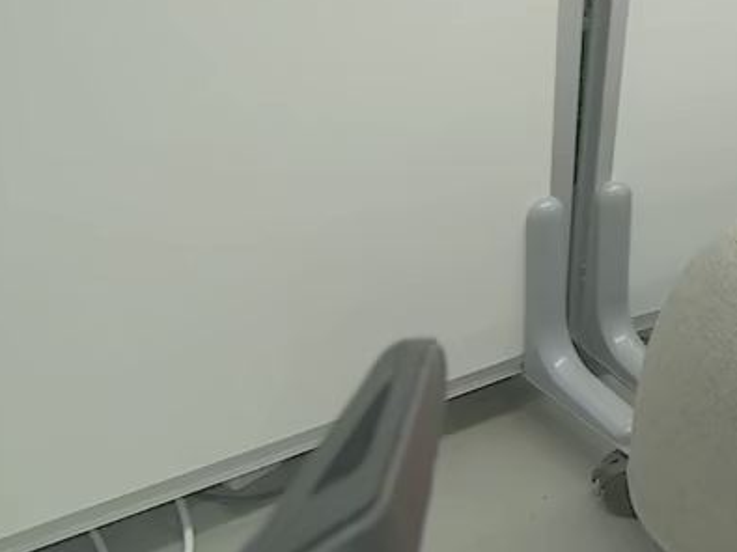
<question>which one is more distant point [586, 286] or point [359, 166]</question>
<answer>It's point [586, 286].</answer>
<question>does point [717, 452] sit further than 1300 mm away from the lens
(Y/N)</question>
<answer>N</answer>
<question>Tell me the distance between the camera and point [62, 220]. (in millimetres)</question>
<answer>658 mm from the camera.</answer>
<question>Report the depth value at point [163, 51]. (in millimetres)</question>
<answer>Close to 638 mm.</answer>
<question>Estimate the true distance between point [359, 166] and point [62, 220]. (in millimetres)</question>
<answer>About 201 mm apart.</answer>
<question>camera distance: point [681, 487] less than point [247, 293]? (Y/N)</question>
<answer>Y</answer>
<question>how far point [247, 293] from point [586, 286]
(in millimetres)</question>
<answer>I get 330 mm.</answer>
